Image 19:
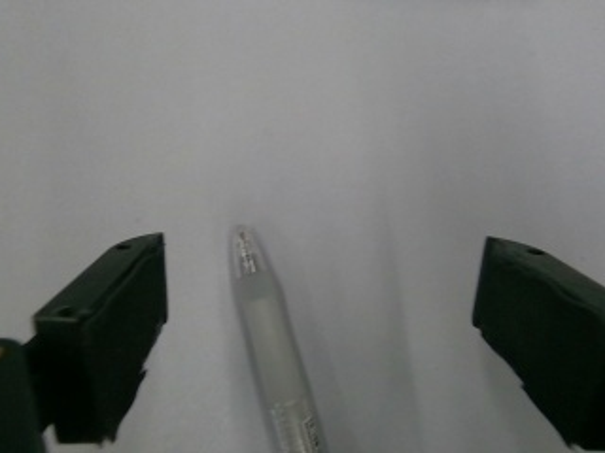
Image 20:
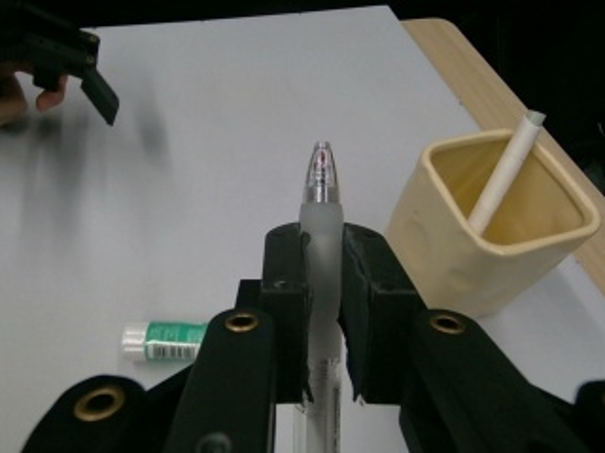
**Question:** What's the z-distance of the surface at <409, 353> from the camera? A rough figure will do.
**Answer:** Its depth is about 0.07 metres.

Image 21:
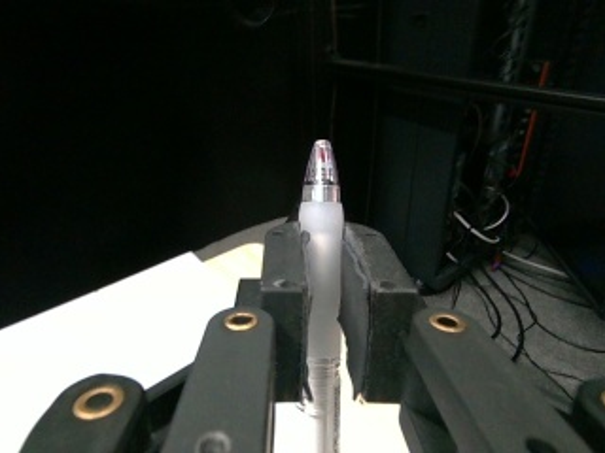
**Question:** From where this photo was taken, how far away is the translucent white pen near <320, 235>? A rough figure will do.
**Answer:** About 0.09 metres from the camera.

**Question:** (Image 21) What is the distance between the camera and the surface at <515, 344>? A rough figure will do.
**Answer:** 1.23 metres.

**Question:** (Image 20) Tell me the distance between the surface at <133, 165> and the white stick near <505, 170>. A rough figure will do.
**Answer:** Around 0.29 metres, point to point.

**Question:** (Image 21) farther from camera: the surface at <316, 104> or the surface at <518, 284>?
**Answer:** Probably the surface at <518, 284>.

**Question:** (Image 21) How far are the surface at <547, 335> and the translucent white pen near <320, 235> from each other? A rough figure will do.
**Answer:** The distance is about 1.41 metres.

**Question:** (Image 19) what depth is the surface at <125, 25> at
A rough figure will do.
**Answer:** 0.14 metres, roughly.

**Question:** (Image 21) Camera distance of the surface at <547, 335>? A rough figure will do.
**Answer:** Somewhere near 1.26 metres.

